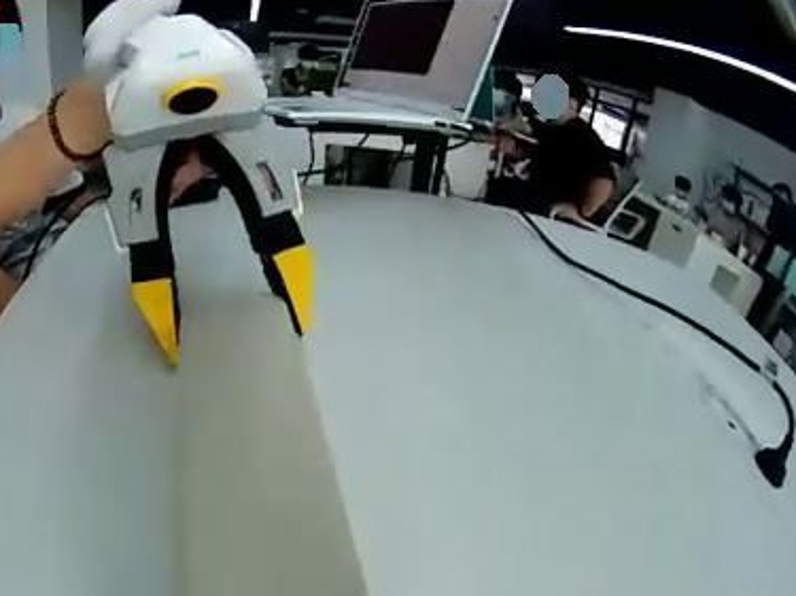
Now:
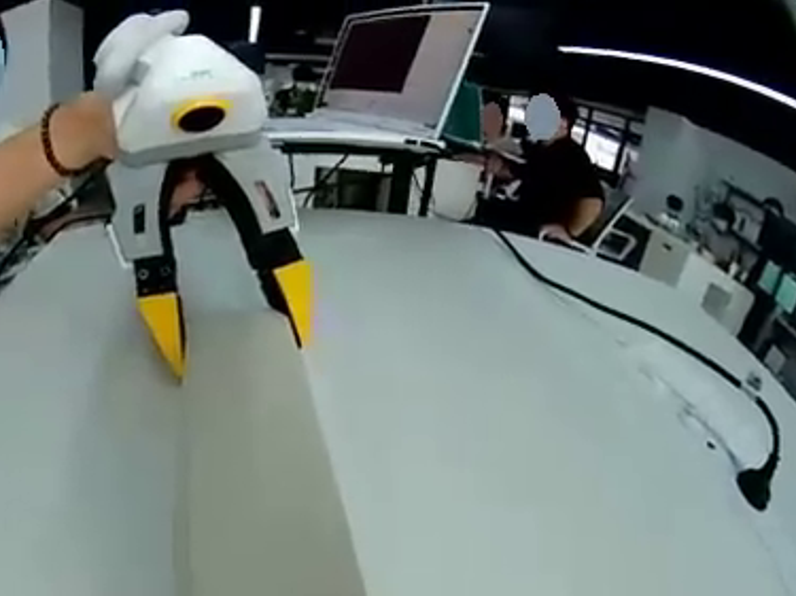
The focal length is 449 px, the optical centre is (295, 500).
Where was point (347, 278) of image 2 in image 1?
[383, 257]
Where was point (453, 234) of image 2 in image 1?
[473, 214]
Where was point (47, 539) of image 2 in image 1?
[120, 511]
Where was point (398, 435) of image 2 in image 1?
[453, 409]
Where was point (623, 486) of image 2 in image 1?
[653, 461]
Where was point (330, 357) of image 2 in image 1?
[380, 333]
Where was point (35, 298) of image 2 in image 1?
[67, 274]
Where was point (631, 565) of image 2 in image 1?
[664, 533]
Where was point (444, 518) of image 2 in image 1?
[503, 486]
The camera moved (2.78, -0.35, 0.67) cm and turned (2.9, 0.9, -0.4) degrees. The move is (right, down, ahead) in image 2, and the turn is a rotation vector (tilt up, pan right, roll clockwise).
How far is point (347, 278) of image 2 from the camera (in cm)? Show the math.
Match in image 1: (383, 257)
Lens distortion: too large to triangulate
Depth by eye: about 34.3 cm
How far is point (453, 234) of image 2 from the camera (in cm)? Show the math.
Match in image 1: (473, 214)
Lens distortion: too large to triangulate
Depth by eye: about 49.3 cm
